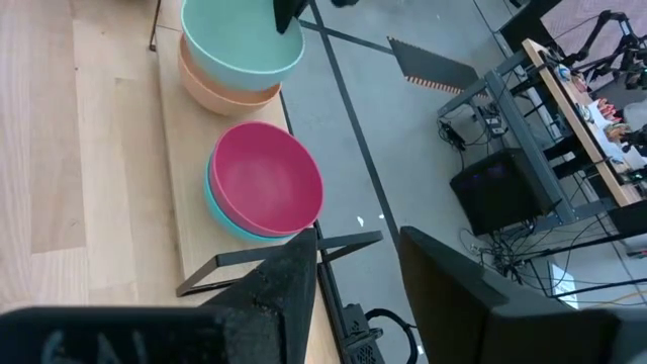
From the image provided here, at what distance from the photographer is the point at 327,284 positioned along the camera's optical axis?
517mm

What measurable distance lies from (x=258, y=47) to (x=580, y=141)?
2.185 m

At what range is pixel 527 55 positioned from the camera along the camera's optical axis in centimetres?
224.3

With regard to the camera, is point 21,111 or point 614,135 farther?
point 614,135

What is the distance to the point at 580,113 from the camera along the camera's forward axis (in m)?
1.998

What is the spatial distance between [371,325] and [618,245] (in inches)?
128.00

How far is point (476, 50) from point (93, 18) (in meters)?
4.423

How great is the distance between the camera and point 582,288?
252.9 cm

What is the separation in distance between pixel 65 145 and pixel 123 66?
0.520 feet

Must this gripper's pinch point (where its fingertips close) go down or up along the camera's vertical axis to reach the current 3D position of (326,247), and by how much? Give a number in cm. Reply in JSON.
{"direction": "down", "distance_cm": 4.9}

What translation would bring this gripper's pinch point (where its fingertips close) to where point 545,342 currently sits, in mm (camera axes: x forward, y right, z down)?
(-64, 20, 3)

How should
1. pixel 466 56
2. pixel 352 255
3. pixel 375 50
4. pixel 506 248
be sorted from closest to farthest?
pixel 352 255 → pixel 506 248 → pixel 375 50 → pixel 466 56

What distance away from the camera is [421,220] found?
2085 mm

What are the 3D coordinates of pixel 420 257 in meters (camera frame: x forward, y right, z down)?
(0.087, 0.025, 0.020)

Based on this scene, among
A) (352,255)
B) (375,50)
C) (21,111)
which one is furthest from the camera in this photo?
(375,50)

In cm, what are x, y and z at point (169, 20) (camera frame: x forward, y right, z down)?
(57.7, -27.7, -29.1)

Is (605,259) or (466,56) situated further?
(466,56)

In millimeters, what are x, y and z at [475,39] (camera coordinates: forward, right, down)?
(4158, 1932, -1847)

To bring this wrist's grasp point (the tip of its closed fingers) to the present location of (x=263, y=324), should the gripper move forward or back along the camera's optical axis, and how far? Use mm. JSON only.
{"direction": "back", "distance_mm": 61}

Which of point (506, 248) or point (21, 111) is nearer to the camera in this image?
point (21, 111)

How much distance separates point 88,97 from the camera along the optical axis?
44.7cm

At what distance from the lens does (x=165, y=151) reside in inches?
18.78

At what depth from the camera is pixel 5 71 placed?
40.5cm

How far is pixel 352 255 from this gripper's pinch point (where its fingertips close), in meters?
1.610

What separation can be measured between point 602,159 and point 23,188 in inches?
96.36

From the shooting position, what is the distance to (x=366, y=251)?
1739 mm

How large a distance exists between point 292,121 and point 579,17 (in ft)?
13.026
